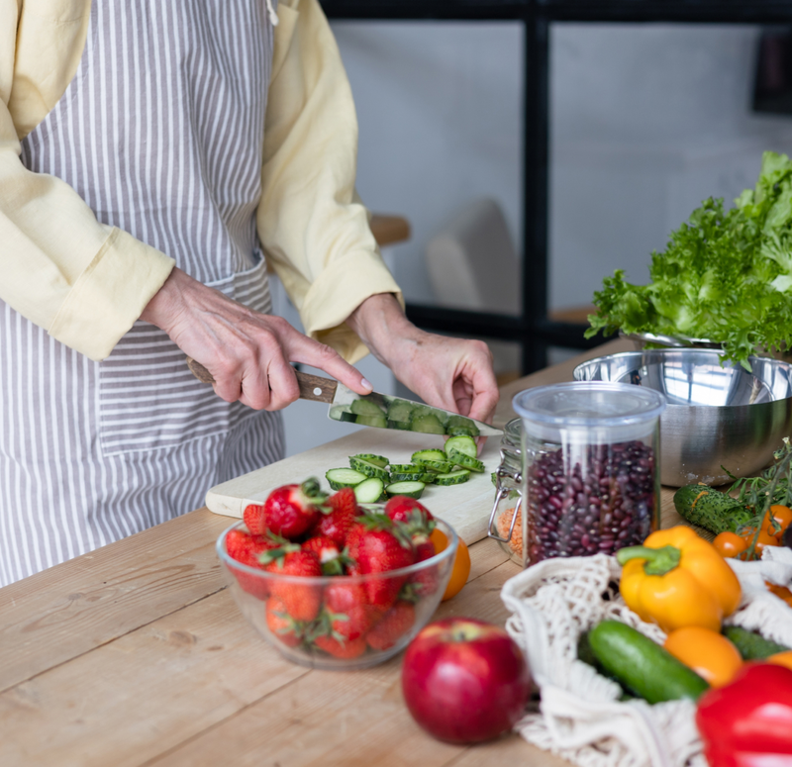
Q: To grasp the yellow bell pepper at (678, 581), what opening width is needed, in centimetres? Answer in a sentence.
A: The real-world width of the yellow bell pepper at (678, 581) is close to 8.8 centimetres.
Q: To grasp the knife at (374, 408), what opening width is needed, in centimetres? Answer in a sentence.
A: The real-world width of the knife at (374, 408) is close to 3.3 centimetres.
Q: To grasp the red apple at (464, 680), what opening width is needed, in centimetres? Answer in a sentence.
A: The real-world width of the red apple at (464, 680) is close to 8.2 centimetres.
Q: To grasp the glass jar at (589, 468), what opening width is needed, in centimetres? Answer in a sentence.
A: The real-world width of the glass jar at (589, 468) is close to 10.1 centimetres.
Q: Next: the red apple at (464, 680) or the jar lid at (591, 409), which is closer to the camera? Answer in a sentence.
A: Comparing how far the red apple at (464, 680) and the jar lid at (591, 409) are from the camera, the nearer is the red apple.
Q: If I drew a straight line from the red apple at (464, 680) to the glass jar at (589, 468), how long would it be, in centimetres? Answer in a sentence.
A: The red apple at (464, 680) and the glass jar at (589, 468) are 21.2 centimetres apart.
